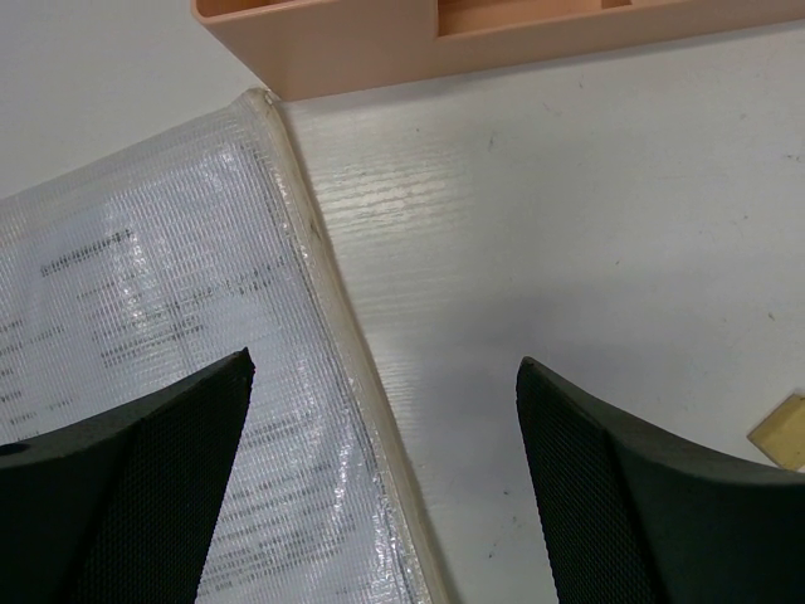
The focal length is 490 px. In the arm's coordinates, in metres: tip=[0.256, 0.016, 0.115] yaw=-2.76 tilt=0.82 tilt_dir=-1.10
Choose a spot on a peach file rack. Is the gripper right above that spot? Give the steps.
Peach file rack: at (308, 47)
Going straight down, the gripper lands at: (412, 326)
Offset right in the image: about -0.036 m
Offset up in the image: about 0.117 m
Image right, in the arm's axes = (cos(yaw), sin(yaw)) = (cos(-2.76), sin(-2.76)) = (-0.928, -0.372)
Image up, in the arm's axes = (-sin(yaw), cos(yaw)) = (0.372, -0.928)
Move = offset right * image right + offset up * image up = -0.036 * (-0.928, -0.372) + 0.117 * (0.372, -0.928) = (0.077, -0.095) m
Goal = tip + move = (0.256, 0.016) + (0.077, -0.095) = (0.333, -0.079) m
Distance to move = sqrt(0.077^2 + (-0.095)^2) = 0.122 m
Lined up (within 0.02 m)? 0.122 >= 0.02, so no
